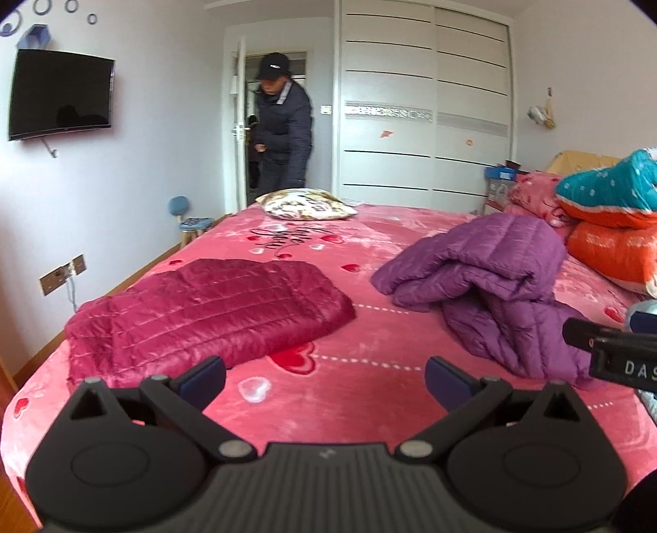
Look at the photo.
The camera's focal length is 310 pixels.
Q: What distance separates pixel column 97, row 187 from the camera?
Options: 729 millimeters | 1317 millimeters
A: 1317 millimeters
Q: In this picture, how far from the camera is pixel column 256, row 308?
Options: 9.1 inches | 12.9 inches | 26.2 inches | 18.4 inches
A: 18.4 inches
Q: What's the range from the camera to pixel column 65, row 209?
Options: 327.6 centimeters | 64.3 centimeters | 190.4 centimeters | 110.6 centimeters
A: 110.6 centimeters
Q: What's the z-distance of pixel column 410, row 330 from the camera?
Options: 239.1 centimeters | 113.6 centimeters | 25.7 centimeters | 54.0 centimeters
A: 54.0 centimeters
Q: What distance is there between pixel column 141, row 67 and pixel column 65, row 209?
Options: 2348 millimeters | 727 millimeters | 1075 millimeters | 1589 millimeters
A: 1075 millimeters
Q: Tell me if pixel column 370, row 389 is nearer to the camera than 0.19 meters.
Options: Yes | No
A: No
